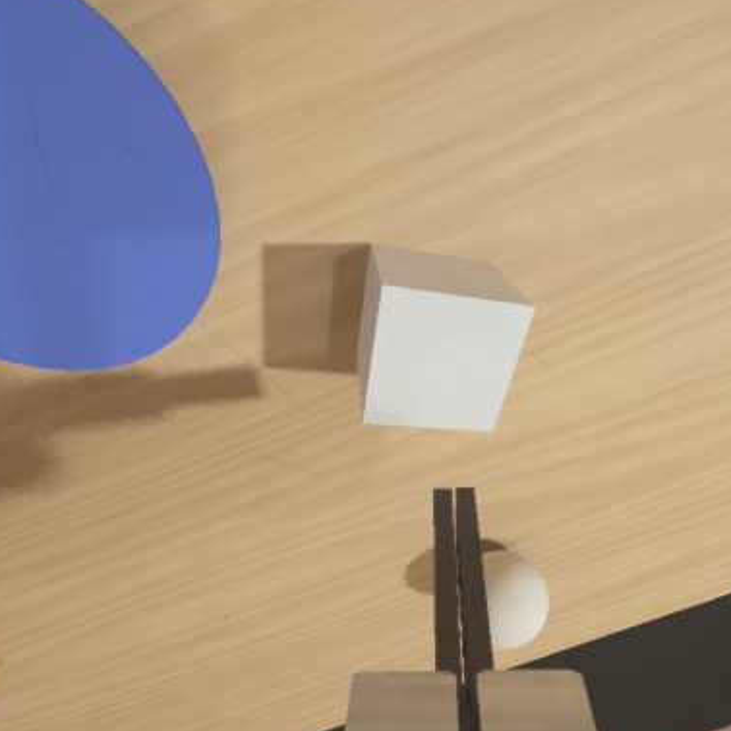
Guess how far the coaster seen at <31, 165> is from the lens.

Depth: 0.113 m.

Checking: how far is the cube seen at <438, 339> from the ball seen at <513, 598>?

My estimate is 0.120 m.

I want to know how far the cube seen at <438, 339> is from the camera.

0.101 m.

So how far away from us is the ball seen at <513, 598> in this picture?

0.158 m, roughly.

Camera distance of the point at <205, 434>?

That's 0.152 m.

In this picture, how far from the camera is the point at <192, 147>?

It's about 0.112 m away.

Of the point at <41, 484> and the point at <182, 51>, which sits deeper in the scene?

That would be the point at <41, 484>.

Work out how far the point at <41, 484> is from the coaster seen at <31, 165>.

0.099 m or so.

